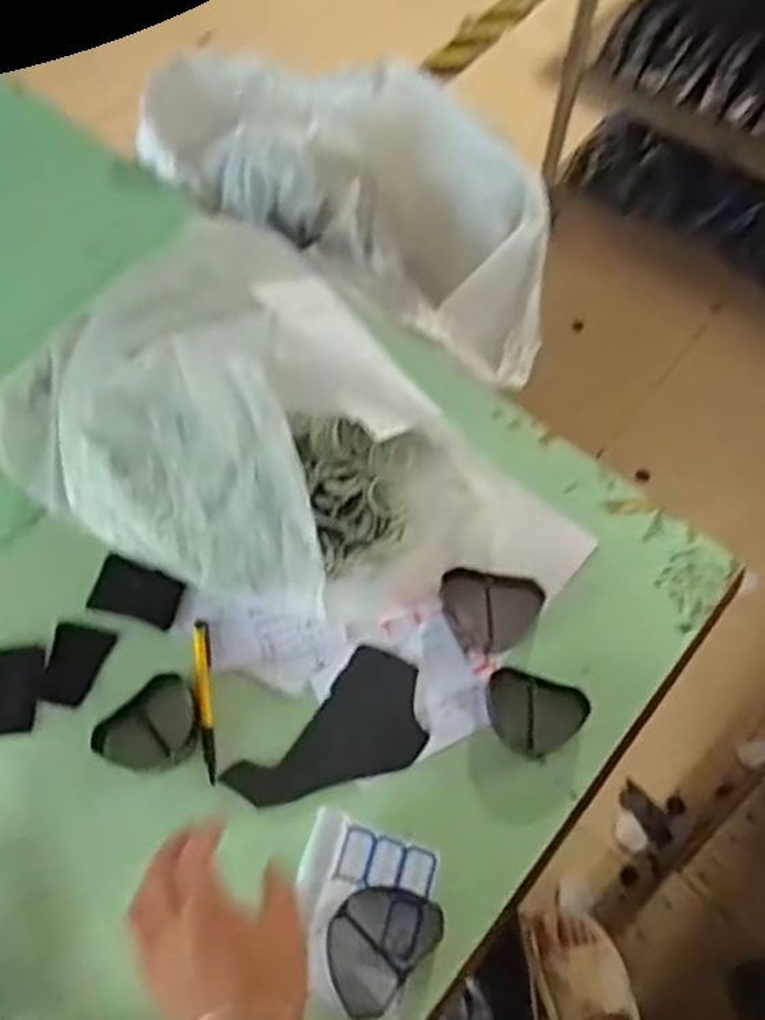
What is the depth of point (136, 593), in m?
0.710
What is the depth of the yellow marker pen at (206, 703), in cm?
67.1
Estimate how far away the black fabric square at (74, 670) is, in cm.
68.8
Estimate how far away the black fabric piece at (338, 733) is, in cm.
65.9
